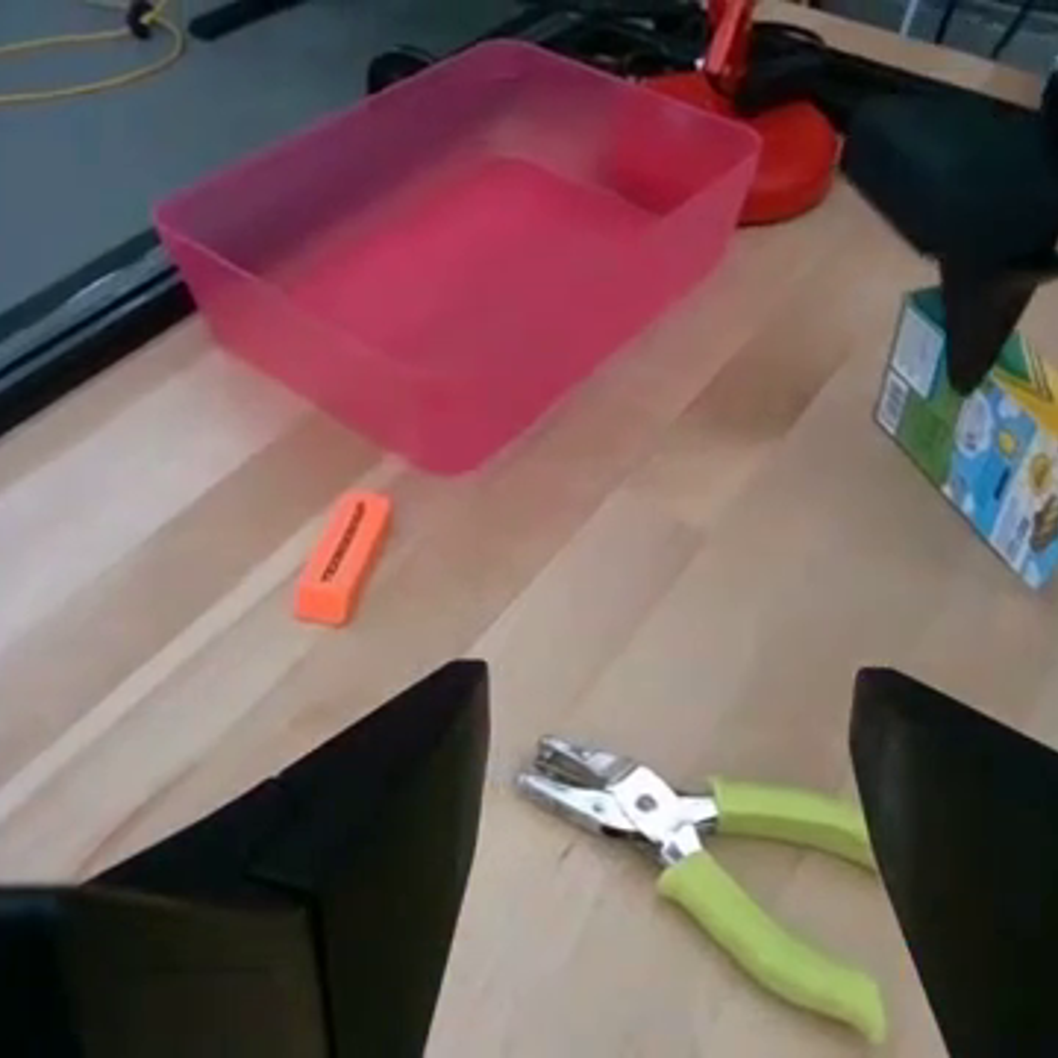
Question: Width across the pink bin, please. (in cm) Tell me briefly.
Answer: Just about 27.2 cm.

Question: Which one's further back, the pink bin or the pliers? Tell me briefly.
Answer: The pink bin is farther.

